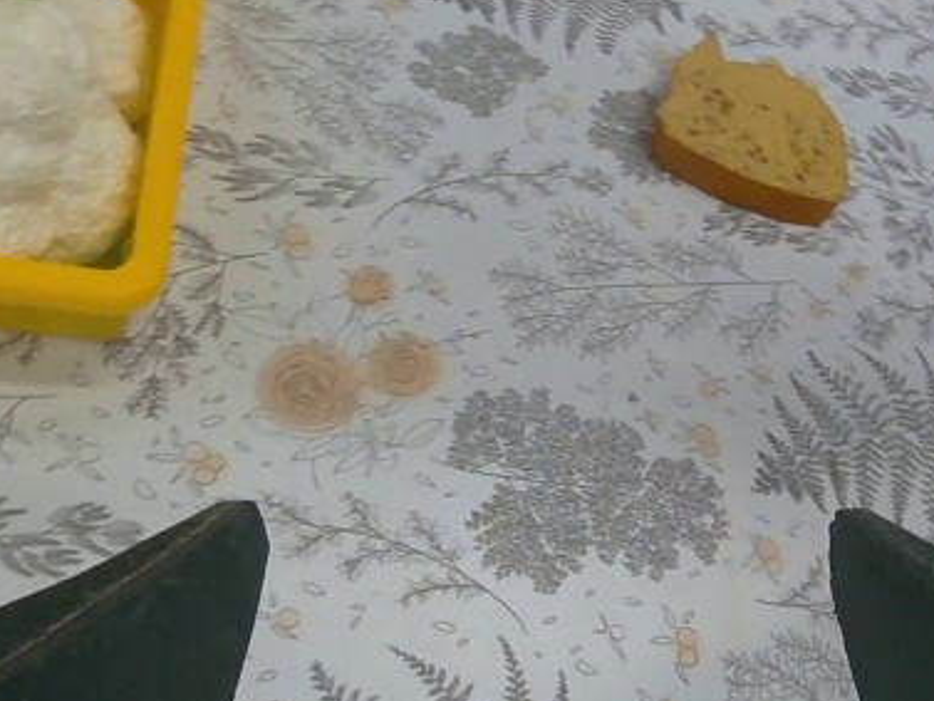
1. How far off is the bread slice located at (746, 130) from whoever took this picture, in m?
0.505 meters
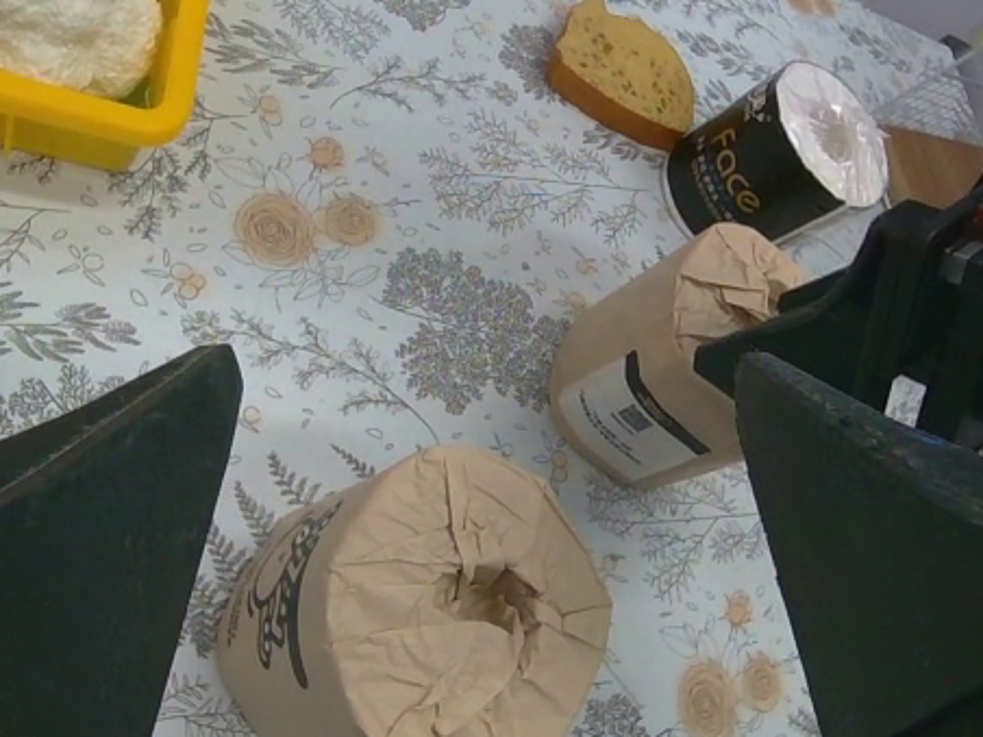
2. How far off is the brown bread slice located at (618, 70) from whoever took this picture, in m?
0.561 meters
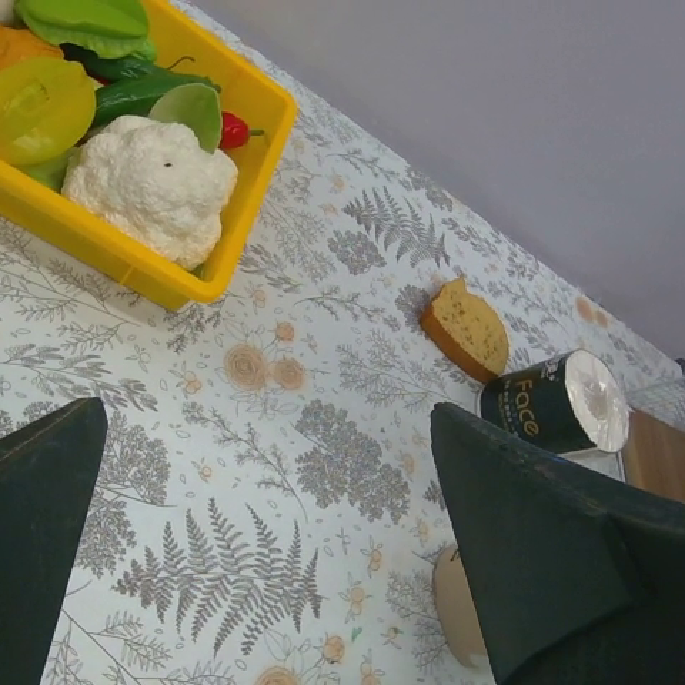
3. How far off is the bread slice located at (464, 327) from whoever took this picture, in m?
0.587 meters
